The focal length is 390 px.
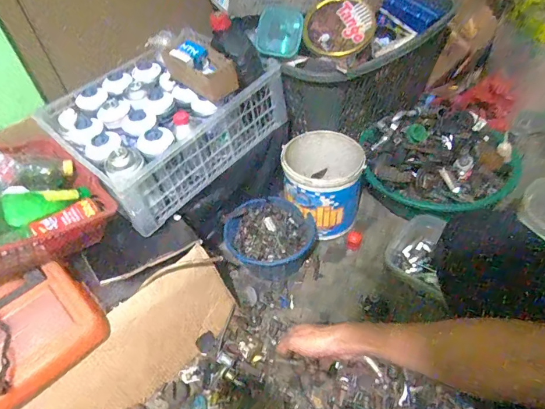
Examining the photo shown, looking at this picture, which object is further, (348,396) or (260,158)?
(260,158)

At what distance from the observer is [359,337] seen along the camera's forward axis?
19.59 inches

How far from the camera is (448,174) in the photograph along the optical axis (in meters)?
0.805

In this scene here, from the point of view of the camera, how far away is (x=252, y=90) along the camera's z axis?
78.7 cm

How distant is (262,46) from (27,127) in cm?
48.5

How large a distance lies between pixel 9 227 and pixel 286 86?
0.576 meters

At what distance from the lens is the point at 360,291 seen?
847mm

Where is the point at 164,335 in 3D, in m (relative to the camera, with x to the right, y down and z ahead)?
(-0.204, 0.249, 0.732)

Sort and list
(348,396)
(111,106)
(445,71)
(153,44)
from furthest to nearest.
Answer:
(445,71) → (153,44) → (111,106) → (348,396)

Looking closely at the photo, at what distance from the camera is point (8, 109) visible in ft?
2.462

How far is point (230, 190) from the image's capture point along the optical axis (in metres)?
0.877

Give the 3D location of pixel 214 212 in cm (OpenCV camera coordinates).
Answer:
(-13.1, 1.9, 87.9)

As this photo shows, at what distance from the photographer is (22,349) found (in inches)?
22.83

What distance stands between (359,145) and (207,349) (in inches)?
22.45

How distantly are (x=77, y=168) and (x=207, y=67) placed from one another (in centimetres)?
30.6

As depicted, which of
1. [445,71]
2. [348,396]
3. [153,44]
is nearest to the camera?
[348,396]

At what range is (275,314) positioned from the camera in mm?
795

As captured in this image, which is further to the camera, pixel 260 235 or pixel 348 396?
pixel 260 235

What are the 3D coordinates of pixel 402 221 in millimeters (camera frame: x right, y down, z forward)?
(315, 41, 931)

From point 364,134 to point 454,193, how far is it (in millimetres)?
254

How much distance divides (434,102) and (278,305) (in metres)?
0.888

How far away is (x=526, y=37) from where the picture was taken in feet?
3.658
